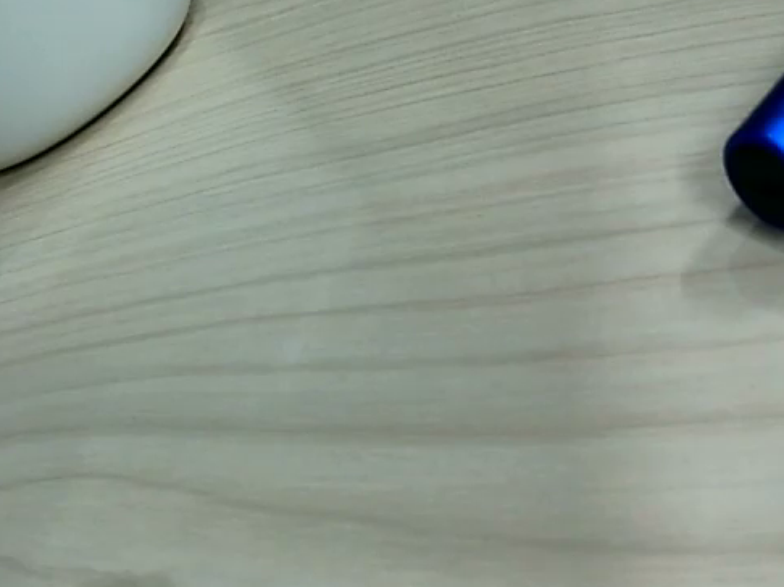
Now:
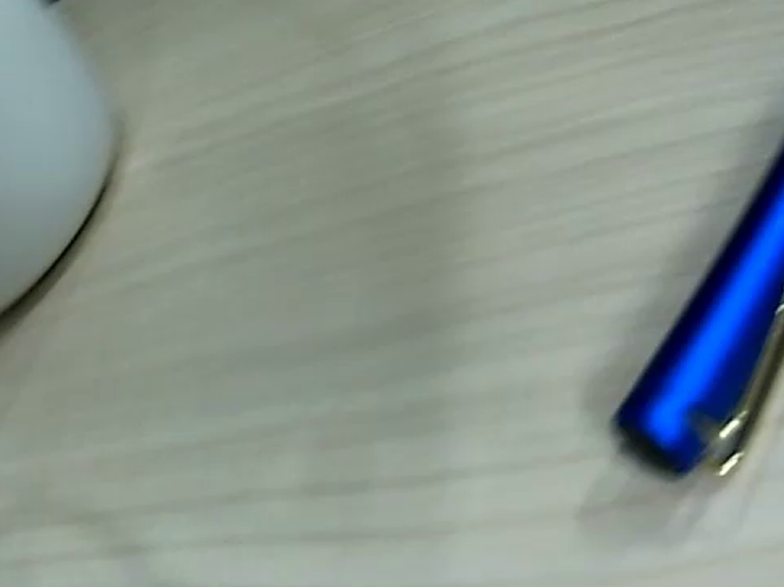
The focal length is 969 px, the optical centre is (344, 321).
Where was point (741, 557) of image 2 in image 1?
out of view
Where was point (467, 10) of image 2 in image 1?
out of view
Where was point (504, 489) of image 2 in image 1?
[599, 256]
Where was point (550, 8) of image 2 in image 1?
out of view
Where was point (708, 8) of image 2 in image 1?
out of view
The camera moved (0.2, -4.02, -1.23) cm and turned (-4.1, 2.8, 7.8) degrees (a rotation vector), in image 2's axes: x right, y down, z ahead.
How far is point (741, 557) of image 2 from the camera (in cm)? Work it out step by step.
Same point in image 1: out of view, so can't triangulate
Depth ≈ 9.8 cm
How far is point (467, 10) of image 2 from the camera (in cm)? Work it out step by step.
Same point in image 1: out of view, so can't triangulate
Depth ≈ 16.8 cm
